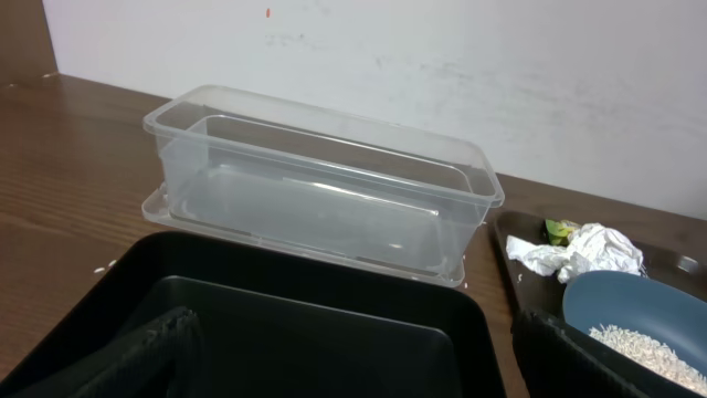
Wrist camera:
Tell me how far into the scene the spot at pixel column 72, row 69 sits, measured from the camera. 59.5 cm.
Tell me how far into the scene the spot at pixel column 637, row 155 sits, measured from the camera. 58.3 cm.
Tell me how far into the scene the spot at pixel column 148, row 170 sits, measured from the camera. 41.8 cm.
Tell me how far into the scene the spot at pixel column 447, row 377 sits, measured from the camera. 26.7 cm.
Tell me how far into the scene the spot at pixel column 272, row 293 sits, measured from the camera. 29.7 cm.
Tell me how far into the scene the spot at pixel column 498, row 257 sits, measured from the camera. 40.9 cm.
